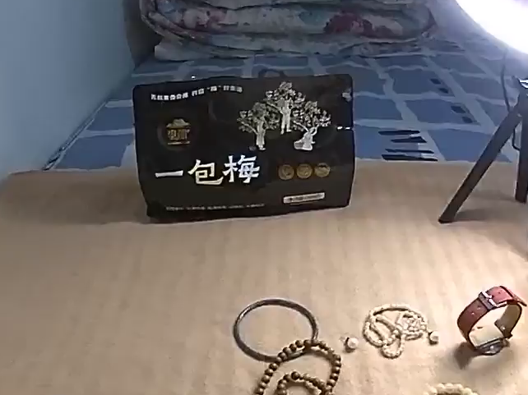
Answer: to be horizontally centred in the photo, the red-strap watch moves left.
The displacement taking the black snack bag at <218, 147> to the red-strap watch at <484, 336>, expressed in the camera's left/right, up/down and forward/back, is 24.4 centimeters right, 18.6 centimeters down and 11.4 centimeters back.
